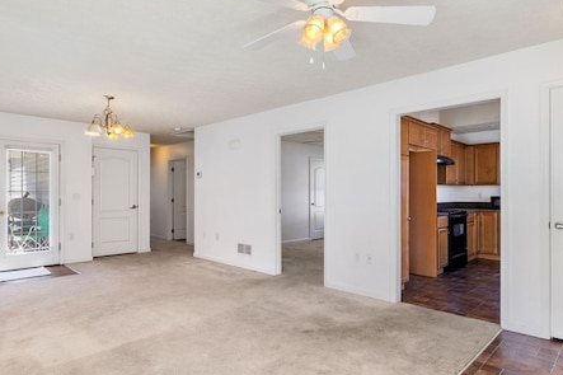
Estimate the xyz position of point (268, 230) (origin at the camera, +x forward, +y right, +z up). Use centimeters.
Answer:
(559, -18, -69)

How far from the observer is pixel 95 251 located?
7239 millimetres

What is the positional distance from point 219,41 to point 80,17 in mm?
998

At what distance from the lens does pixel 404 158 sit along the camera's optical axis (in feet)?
15.4

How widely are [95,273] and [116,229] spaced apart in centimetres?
190

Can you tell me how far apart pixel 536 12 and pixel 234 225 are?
5.02 metres

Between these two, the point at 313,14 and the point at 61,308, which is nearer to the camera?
the point at 313,14

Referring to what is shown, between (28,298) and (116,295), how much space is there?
1002 millimetres

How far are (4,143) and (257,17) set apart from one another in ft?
18.0

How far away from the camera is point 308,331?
3.20 metres

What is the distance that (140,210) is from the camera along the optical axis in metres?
7.79

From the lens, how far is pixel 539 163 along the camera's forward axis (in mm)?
2961

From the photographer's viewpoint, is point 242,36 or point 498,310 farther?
point 498,310

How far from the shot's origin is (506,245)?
3133 millimetres

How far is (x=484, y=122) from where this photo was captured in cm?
569

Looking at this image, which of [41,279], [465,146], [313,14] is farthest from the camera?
[465,146]

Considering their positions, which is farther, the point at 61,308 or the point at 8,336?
the point at 61,308

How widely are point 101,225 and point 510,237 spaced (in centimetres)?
709

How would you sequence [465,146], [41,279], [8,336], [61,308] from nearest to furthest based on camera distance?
1. [8,336]
2. [61,308]
3. [41,279]
4. [465,146]

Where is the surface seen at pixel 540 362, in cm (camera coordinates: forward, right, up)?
(247, 195, -132)

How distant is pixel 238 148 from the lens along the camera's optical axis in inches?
244

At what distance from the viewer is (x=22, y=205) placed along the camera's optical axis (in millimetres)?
6226

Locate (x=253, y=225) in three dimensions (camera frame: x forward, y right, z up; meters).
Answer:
(5.86, -0.44, -0.64)
